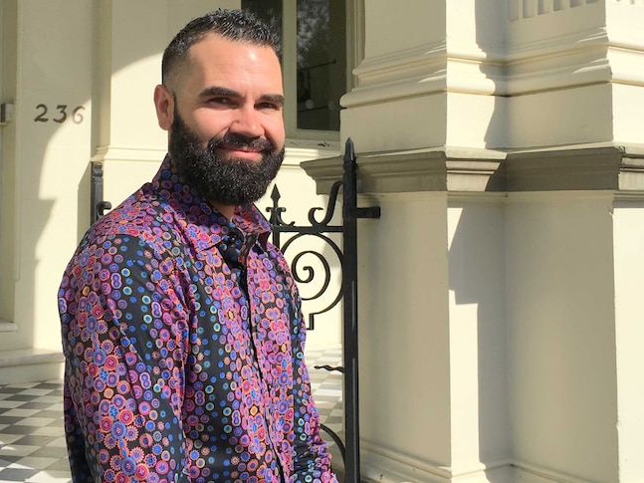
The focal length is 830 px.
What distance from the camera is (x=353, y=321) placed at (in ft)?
9.60

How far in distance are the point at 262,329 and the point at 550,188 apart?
4.67ft

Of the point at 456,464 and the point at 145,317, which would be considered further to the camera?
the point at 456,464

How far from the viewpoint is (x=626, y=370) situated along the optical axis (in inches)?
98.4

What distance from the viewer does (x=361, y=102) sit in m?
3.20

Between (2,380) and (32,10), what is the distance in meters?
2.96

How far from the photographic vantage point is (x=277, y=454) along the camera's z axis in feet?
4.90

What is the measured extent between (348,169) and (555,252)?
780mm

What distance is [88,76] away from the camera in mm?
7021

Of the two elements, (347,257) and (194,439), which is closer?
(194,439)

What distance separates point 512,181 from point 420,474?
1.05 metres

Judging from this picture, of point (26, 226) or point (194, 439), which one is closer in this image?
point (194, 439)

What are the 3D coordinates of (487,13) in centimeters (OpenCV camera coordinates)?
(59, -82, 295)

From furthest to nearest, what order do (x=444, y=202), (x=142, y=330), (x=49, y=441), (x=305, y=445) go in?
(x=49, y=441)
(x=444, y=202)
(x=305, y=445)
(x=142, y=330)

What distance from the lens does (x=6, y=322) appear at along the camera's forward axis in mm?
6915

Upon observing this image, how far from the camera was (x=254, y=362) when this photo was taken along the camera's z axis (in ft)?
4.84

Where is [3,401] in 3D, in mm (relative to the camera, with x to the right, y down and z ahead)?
(-2267, 1142, 5982)

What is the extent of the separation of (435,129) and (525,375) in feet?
2.96

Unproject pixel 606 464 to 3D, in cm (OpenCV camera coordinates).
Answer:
(88, 69, 251)

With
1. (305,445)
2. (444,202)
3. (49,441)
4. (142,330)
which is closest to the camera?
(142,330)

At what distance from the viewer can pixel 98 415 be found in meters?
1.23

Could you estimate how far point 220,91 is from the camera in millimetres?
1467

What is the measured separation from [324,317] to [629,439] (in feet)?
18.0
